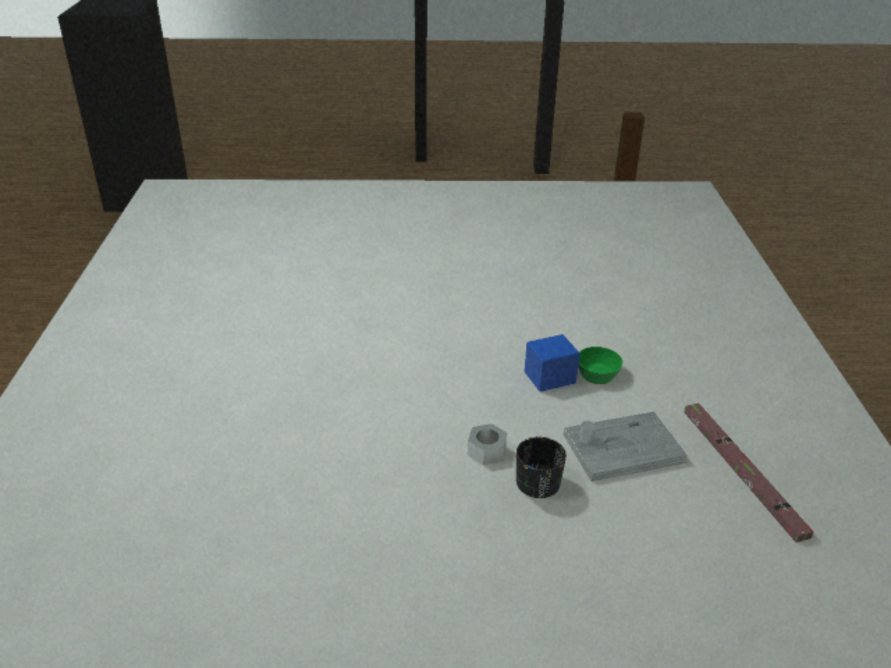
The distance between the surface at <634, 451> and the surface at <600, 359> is 16.5 cm.
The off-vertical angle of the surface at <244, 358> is 90 degrees.
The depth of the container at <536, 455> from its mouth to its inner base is 3.5 cm.
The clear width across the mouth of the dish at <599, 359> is 5.2 cm.
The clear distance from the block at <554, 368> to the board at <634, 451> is 7.6 cm.
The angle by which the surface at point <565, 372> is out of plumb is 0 degrees.
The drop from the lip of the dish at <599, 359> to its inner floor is 2.0 cm.
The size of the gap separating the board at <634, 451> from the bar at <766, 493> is 4.0 cm.
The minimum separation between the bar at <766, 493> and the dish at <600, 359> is 8.6 cm.
